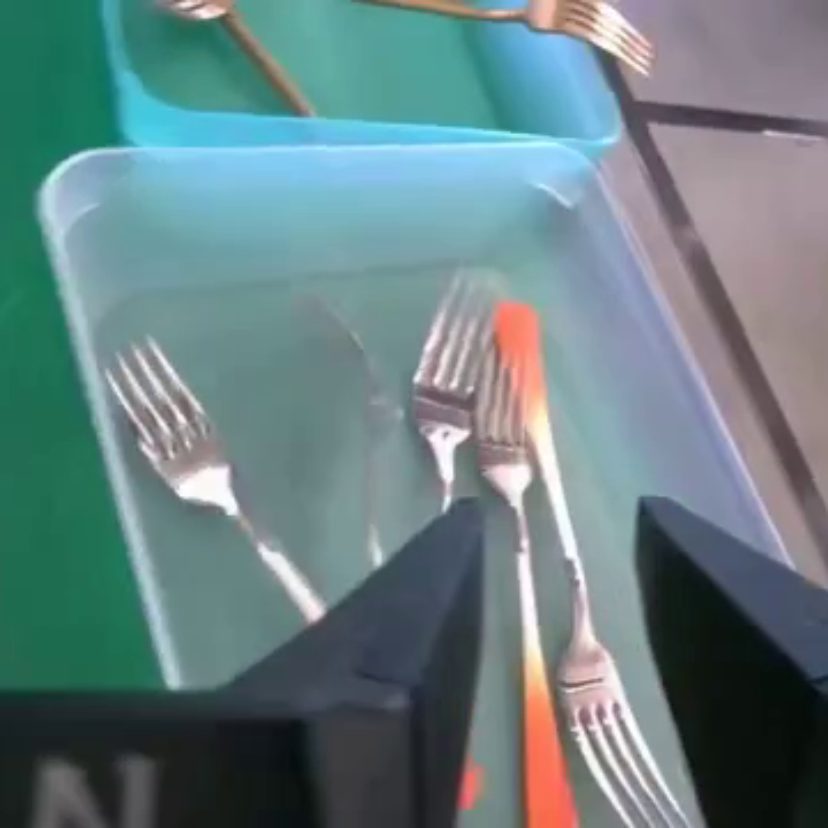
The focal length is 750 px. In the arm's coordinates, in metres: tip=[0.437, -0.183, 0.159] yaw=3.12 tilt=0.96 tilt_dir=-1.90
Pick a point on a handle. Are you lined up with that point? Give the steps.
Handle: at (272, 70)
Where the gripper would land if lowered straight down: (341, 705)
Offset right in the picture ≈ -0.063 m
Offset up in the picture ≈ 0.246 m
Picture right, in the arm's axes = (cos(yaw), sin(yaw)) = (cos(3.12), sin(3.12)) = (-1.000, 0.022)
Picture up, in the arm's axes = (-sin(yaw), cos(yaw)) = (-0.022, -1.000)
Move = offset right * picture right + offset up * picture up = -0.063 * (-1.000, 0.022) + 0.246 * (-0.022, -1.000) = (0.058, -0.247) m
Goal = tip + move = (0.437, -0.183) + (0.058, -0.247) = (0.495, -0.430) m
Distance to move = sqrt(0.058^2 + (-0.247)^2) = 0.254 m
Lined up (within 0.02 m)? 0.254 >= 0.02, so no
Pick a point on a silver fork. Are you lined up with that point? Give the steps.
Silver fork: at (461, 330)
Where the gripper would land if lowered straight down: (341, 705)
Offset right in the picture ≈ 0.030 m
Offset up in the picture ≈ 0.146 m
Picture right, in the arm's axes = (cos(yaw), sin(yaw)) = (cos(3.12), sin(3.12)) = (-1.000, 0.022)
Picture up, in the arm's axes = (-sin(yaw), cos(yaw)) = (-0.022, -1.000)
Move = offset right * picture right + offset up * picture up = 0.030 * (-1.000, 0.022) + 0.146 * (-0.022, -1.000) = (-0.033, -0.145) m
Goal = tip + move = (0.437, -0.183) + (-0.033, -0.145) = (0.404, -0.328) m
Distance to move = sqrt((-0.033)^2 + (-0.145)^2) = 0.149 m
Lined up (within 0.02 m)? 0.149 >= 0.02, so no
